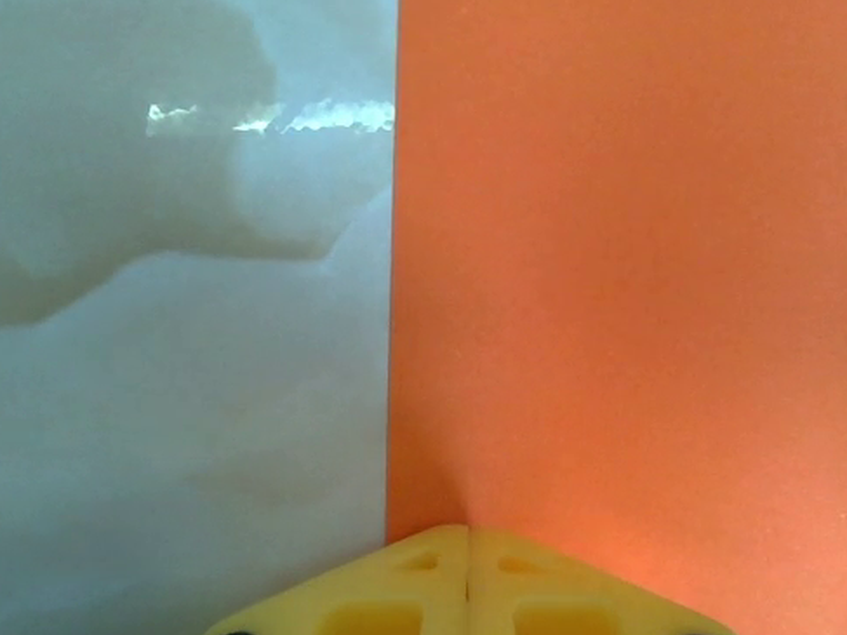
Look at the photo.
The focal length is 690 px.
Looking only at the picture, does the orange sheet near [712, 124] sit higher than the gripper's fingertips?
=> Yes.
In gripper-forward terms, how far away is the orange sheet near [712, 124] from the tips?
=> ~3.0 cm.
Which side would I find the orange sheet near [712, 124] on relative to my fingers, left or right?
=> Right.
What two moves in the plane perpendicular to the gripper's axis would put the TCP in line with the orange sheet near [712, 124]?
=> 3.4 cm right, 5.3 cm up.
